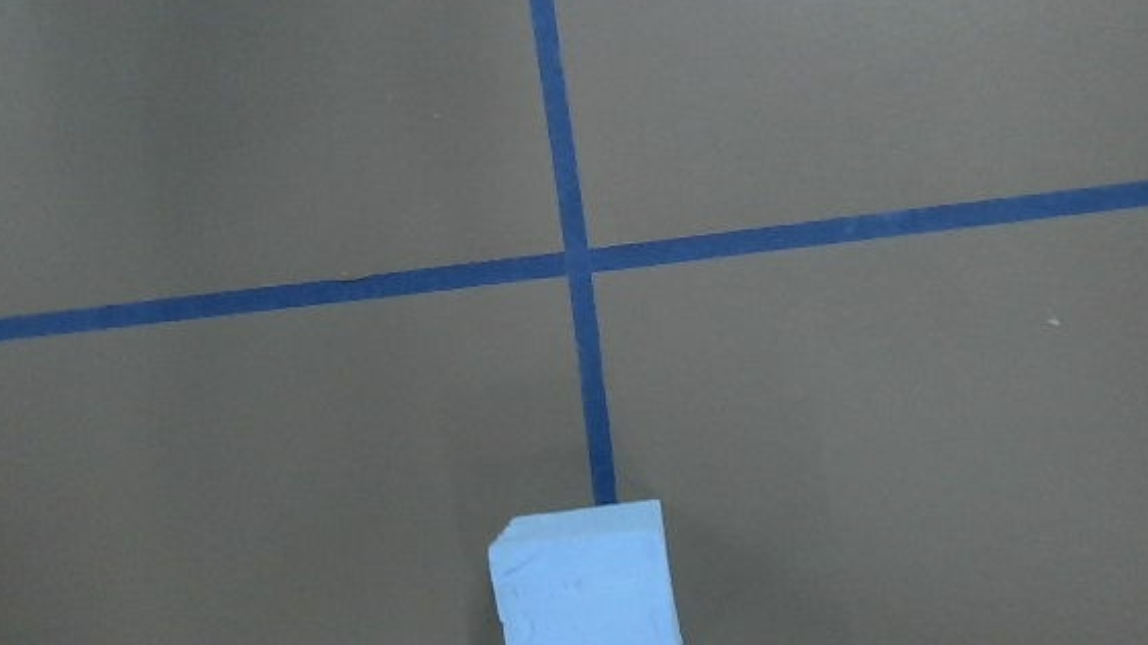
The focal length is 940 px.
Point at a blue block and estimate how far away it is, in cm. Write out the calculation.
Position in the image: (582, 578)
Opposite edges: (504, 631), (674, 604)
Size in the image = √((674 − 504)² + (631 − 604)²) = 172 px
Physical size ≈ 5.7 cm
Distance = focal length × physical size / size in the image = 940 × 5.7 / 172 = 31.2 cm
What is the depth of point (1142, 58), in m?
0.355
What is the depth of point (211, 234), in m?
0.394
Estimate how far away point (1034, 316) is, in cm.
35.7
